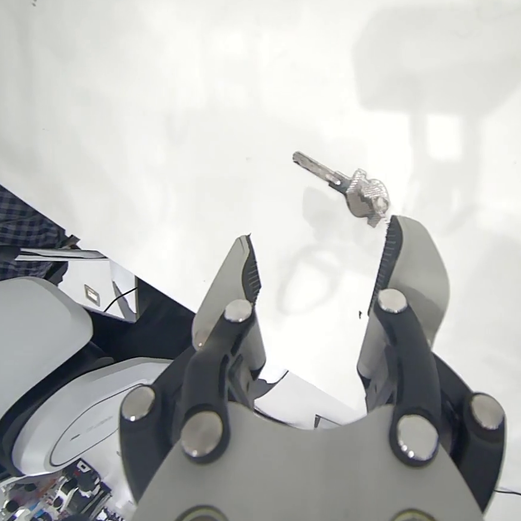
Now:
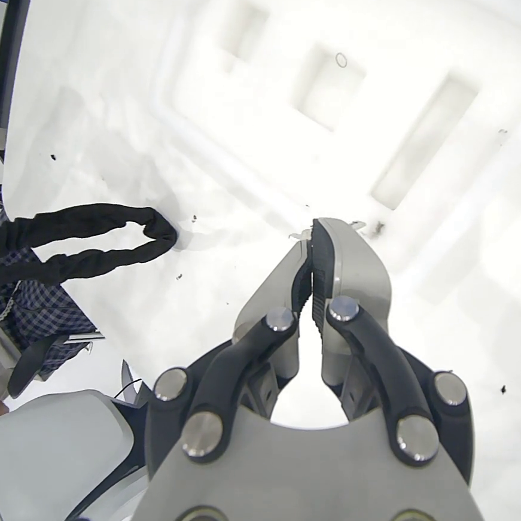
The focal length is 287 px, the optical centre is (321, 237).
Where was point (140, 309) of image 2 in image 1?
[19, 110]
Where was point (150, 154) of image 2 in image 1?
out of view
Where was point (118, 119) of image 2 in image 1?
out of view
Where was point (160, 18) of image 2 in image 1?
out of view
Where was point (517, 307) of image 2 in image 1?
out of view
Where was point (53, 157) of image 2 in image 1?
out of view
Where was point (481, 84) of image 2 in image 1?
out of view
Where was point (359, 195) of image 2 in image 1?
out of view
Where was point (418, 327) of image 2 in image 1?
out of view
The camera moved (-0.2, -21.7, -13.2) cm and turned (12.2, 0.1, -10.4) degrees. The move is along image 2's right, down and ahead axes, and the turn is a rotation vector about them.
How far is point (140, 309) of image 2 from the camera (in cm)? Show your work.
Match in image 1: (19, 110)
Lens distortion: too large to triangulate
Depth by eye ≈ 40.3 cm
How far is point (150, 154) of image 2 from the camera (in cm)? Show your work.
Match in image 1: out of view, so can't triangulate
Depth by eye ≈ 34.4 cm
